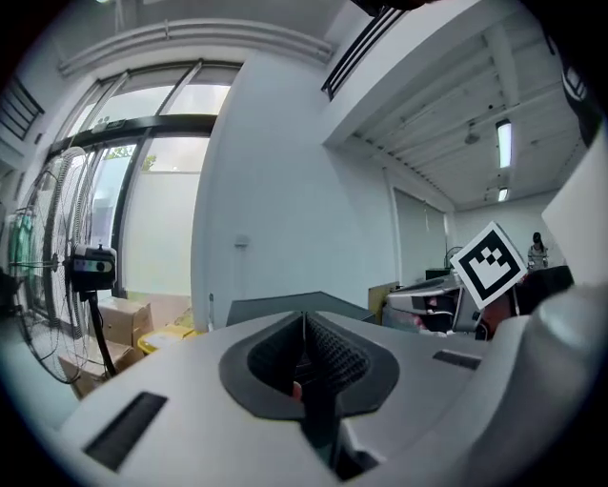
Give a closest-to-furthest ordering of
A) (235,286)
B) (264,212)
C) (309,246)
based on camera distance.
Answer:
(235,286)
(264,212)
(309,246)

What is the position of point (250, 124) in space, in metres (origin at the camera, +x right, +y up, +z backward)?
(-0.592, 1.304, -1.249)

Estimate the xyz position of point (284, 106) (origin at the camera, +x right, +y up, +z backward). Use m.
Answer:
(-0.256, 1.794, -1.437)

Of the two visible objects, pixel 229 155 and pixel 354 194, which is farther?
pixel 354 194

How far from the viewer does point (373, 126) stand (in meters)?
1.500

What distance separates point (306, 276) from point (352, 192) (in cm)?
117.1

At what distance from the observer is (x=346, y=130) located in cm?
134.6

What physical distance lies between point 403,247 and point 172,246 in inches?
130.22

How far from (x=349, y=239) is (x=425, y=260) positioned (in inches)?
99.79

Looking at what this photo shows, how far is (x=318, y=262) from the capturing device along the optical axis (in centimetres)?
142.6

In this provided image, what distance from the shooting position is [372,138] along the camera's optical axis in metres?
1.728

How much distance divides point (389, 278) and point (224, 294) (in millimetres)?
2026

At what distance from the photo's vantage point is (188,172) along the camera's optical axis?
1.254 metres

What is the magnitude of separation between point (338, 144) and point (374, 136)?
660 millimetres

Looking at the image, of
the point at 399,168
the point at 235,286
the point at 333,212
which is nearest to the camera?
the point at 235,286

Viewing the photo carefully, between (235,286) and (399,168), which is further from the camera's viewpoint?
(399,168)

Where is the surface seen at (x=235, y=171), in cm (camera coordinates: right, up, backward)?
(-63.0, 66.7, -117.2)

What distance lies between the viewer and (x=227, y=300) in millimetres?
1062

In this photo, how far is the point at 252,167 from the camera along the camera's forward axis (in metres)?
1.234

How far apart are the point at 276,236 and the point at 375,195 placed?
1.559 meters

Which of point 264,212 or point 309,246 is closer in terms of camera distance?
point 264,212

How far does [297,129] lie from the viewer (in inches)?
58.25

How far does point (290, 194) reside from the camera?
136.7 cm
